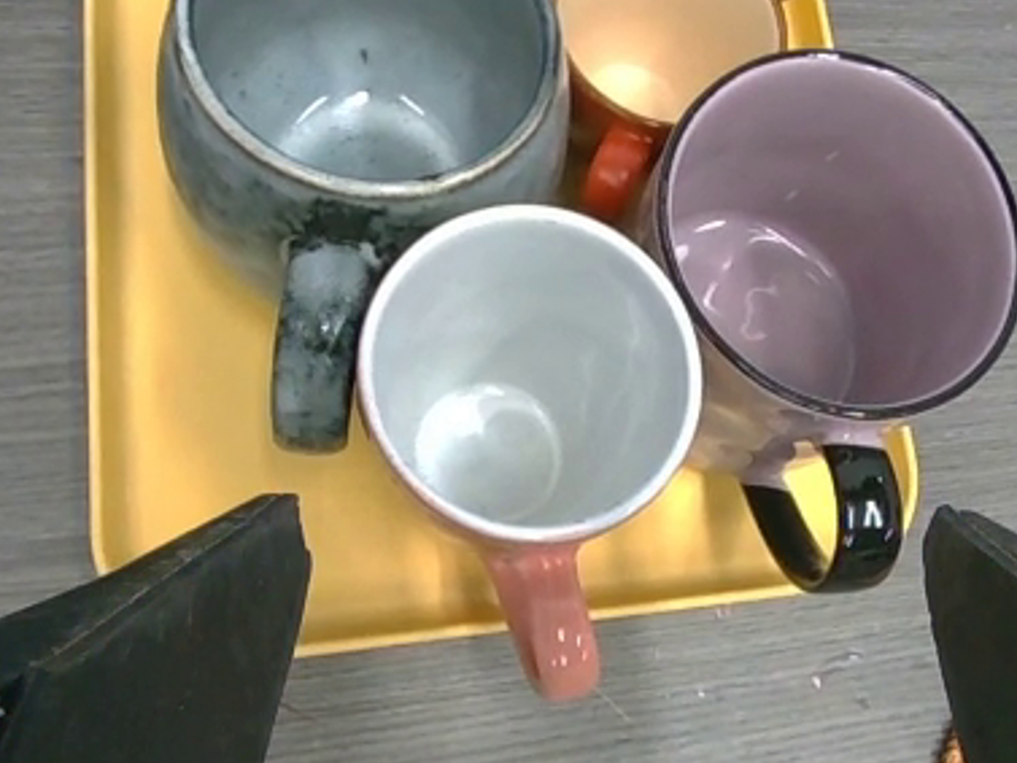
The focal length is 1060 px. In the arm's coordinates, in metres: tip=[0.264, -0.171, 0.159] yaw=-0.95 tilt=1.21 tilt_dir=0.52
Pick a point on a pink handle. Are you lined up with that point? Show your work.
Pink handle: pixel (535, 581)
Spot straight below the gripper: (526, 588)
Offset right in the image ≈ 0.001 m
Offset up in the image ≈ 0.002 m
Image right, in the arm's axes = (cos(yaw), sin(yaw)) = (cos(-0.95), sin(-0.95)) = (0.582, -0.813)
Image up, in the arm's axes = (-sin(yaw), cos(yaw)) = (0.813, 0.582)
Move = offset right * image right + offset up * image up = 0.001 * (0.582, -0.813) + 0.002 * (0.813, 0.582) = (0.002, 0.000) m
Target = tip + move = (0.264, -0.171) + (0.002, 0.000) = (0.266, -0.171) m
Distance to move = sqrt(0.002^2 + 0.000^2) = 0.002 m
Lined up (within 0.02 m)? 0.002 < 0.02, so yes
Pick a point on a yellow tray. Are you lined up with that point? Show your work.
Yellow tray: pixel (182, 446)
Spot straight below the gripper: (526, 588)
Offset right in the image ≈ -0.079 m
Offset up in the image ≈ 0.042 m
Image right, in the arm's axes = (cos(yaw), sin(yaw)) = (cos(-0.95), sin(-0.95)) = (0.582, -0.813)
Image up, in the arm's axes = (-sin(yaw), cos(yaw)) = (0.813, 0.582)
Move = offset right * image right + offset up * image up = -0.079 * (0.582, -0.813) + 0.042 * (0.813, 0.582) = (-0.012, 0.089) m
Target = tip + move = (0.264, -0.171) + (-0.012, 0.089) = (0.252, -0.082) m
Distance to move = sqrt((-0.012)^2 + 0.089^2) = 0.090 m
Lined up (within 0.02 m)? 0.090 >= 0.02, so no
